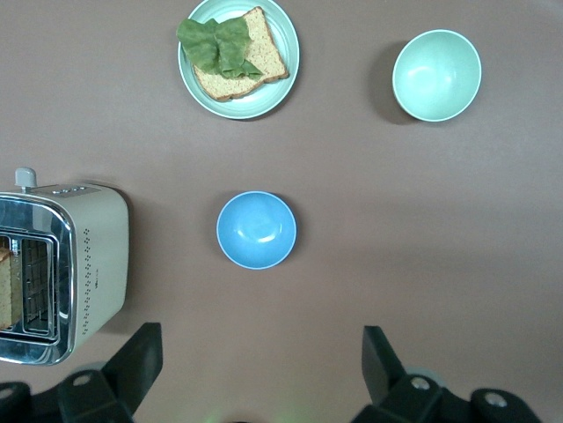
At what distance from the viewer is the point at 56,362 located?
499 mm

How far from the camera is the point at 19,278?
474mm

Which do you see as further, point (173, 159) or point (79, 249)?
point (173, 159)

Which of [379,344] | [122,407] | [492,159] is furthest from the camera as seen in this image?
[492,159]

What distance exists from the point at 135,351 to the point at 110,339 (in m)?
0.659

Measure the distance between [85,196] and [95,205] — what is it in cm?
1.9

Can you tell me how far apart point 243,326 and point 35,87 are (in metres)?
0.574

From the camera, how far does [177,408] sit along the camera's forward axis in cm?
70.2

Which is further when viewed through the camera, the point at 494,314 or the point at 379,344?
the point at 494,314

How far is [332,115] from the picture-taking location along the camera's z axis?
592 mm

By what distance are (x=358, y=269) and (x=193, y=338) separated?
0.352 m

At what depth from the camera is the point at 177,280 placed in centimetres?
65.4

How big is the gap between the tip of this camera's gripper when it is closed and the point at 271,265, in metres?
0.421

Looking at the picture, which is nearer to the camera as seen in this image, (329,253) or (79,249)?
(79,249)

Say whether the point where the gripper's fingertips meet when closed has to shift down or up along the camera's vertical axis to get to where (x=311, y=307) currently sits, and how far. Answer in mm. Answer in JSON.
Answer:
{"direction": "down", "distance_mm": 115}

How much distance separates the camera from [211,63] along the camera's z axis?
1.807ft

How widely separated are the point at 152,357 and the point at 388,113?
21.90 inches

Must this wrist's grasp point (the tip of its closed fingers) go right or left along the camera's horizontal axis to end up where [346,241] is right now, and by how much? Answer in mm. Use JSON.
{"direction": "right", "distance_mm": 124}

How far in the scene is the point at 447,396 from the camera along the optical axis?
0.104 metres

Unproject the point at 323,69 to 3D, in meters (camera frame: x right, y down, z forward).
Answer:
(0.066, -0.248, 0.578)

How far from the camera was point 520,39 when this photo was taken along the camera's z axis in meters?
0.559

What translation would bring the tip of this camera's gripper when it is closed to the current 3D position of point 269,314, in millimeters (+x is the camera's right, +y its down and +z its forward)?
(-18, 128, 494)

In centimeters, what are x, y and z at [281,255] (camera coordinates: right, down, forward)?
(-0.4, 6.9, 59.1)

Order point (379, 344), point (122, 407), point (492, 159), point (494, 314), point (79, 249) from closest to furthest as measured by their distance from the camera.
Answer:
point (122, 407), point (379, 344), point (79, 249), point (492, 159), point (494, 314)

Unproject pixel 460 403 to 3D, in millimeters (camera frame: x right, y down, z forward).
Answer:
(54, 57, 103)

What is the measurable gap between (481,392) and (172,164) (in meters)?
0.595

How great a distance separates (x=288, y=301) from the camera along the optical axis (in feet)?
2.142
